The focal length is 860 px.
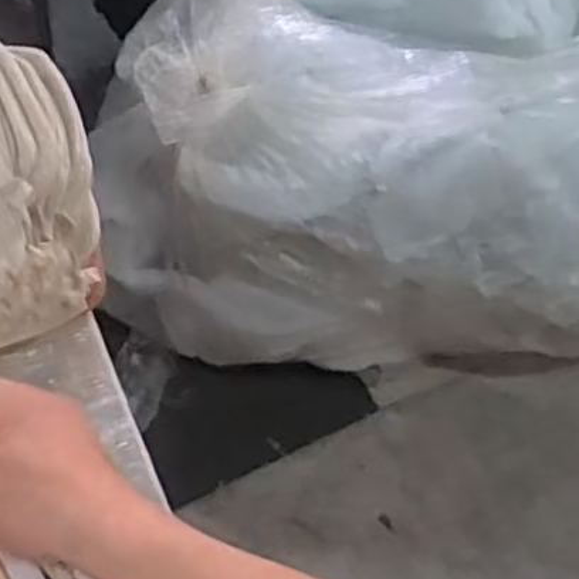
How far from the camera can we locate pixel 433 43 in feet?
4.721

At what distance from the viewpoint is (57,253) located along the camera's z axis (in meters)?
0.672

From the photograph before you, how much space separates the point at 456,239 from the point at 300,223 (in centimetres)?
22.7

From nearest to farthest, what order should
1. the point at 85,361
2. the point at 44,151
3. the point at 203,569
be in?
the point at 203,569 → the point at 44,151 → the point at 85,361

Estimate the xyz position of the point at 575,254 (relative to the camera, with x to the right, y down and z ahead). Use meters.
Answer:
(0.419, -0.055, 1.292)

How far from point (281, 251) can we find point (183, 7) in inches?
19.47

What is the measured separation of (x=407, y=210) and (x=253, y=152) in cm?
23.7

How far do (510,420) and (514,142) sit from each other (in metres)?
0.570

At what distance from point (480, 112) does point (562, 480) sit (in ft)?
2.241

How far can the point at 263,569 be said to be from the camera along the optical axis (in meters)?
0.460

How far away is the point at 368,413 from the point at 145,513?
115.1 centimetres

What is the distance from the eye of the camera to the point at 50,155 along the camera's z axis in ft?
2.244

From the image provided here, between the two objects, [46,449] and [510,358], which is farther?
[510,358]

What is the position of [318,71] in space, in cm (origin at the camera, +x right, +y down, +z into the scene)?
(4.3, -32.0, 123.9)

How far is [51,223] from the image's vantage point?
69.1 centimetres

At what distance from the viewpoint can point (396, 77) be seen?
1227mm

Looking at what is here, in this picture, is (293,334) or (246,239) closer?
(246,239)

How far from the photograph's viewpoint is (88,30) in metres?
1.749

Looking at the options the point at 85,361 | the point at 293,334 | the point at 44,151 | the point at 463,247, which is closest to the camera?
the point at 44,151

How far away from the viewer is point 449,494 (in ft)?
5.167

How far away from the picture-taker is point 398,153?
123.5 centimetres

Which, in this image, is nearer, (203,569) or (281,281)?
(203,569)

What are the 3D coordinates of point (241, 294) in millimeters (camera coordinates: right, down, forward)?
(-81, 5, 1464)
